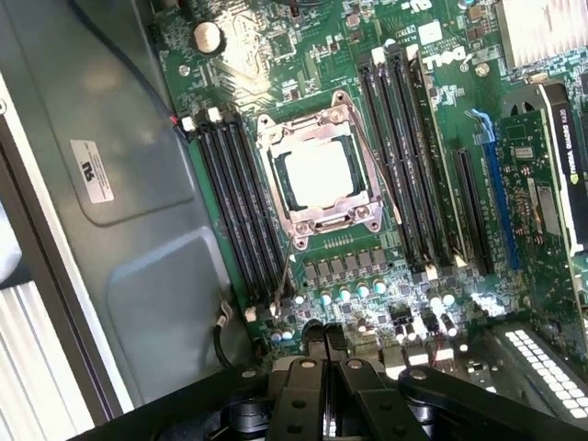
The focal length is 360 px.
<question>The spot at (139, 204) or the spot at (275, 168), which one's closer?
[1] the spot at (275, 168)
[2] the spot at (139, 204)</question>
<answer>2</answer>
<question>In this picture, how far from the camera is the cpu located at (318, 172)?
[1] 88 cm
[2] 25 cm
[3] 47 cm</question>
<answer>2</answer>
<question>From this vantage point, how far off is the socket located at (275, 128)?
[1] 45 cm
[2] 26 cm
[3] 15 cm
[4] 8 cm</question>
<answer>2</answer>
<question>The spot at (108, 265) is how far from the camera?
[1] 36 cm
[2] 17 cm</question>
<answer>2</answer>
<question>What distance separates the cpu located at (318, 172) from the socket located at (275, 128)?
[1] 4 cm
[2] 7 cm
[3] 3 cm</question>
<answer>1</answer>
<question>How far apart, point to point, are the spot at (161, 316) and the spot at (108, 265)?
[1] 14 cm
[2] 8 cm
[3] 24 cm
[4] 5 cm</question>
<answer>4</answer>
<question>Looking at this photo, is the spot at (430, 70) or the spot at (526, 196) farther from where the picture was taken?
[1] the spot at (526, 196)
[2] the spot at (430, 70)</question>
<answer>2</answer>
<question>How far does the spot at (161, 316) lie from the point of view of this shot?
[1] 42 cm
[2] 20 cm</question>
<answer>2</answer>
